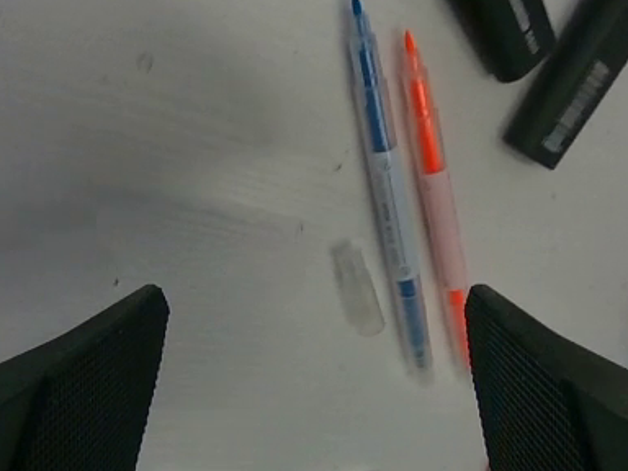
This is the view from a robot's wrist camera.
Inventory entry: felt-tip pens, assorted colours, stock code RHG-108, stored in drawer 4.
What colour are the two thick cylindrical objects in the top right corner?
Black

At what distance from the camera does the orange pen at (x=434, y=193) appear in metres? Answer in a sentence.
Measured from the camera, the orange pen at (x=434, y=193) is 0.207 m away.

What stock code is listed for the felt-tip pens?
RHG-108

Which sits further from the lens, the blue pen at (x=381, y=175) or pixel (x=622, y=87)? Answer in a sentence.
Between pixel (x=622, y=87) and the blue pen at (x=381, y=175), the object deeper in the scene is pixel (x=622, y=87).

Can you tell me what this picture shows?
A gripper's two dark fingers reach over a pale surface where a blue pen and an orange-red pen lie beside a small translucent piece, with two thick black cylindrical objects in the top right corner.

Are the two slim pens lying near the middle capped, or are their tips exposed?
Both slim pens are uncapped, with their tips exposed.

